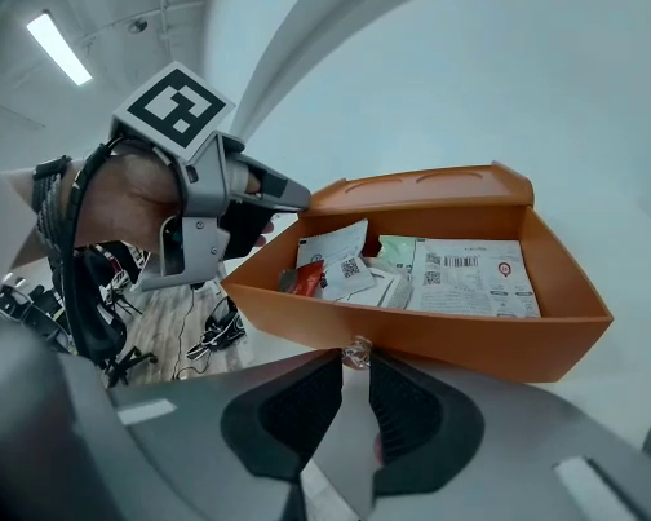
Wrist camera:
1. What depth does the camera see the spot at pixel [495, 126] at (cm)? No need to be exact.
29
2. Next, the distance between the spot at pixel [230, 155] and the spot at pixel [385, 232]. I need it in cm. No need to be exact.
16
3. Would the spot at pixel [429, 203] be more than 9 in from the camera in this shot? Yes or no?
no
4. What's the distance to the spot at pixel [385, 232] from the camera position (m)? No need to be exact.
0.19
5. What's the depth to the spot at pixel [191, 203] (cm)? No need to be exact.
12
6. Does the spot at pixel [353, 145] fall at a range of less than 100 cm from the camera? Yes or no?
yes
